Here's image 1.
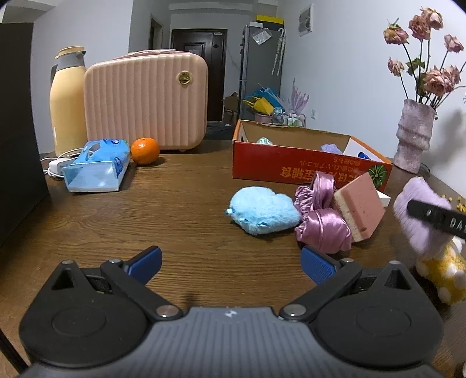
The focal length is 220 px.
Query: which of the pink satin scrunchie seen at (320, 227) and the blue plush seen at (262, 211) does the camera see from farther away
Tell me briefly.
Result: Probably the blue plush.
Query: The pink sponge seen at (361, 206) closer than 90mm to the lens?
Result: no
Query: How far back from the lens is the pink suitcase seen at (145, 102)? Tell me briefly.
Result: 430mm from the camera.
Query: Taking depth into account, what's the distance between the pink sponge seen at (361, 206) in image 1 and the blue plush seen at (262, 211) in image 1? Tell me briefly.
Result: Roughly 124mm.
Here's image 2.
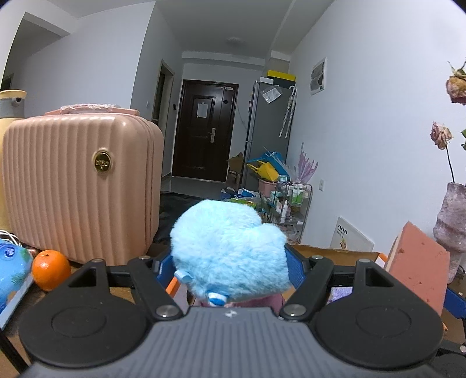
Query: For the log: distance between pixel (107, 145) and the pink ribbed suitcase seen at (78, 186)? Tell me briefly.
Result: Straight line: 74mm.
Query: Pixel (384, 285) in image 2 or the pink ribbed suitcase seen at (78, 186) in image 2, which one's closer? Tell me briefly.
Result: Looks like pixel (384, 285) in image 2.
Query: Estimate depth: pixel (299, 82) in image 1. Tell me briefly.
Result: Somewhere near 2106mm.
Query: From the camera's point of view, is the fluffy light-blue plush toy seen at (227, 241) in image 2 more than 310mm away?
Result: no
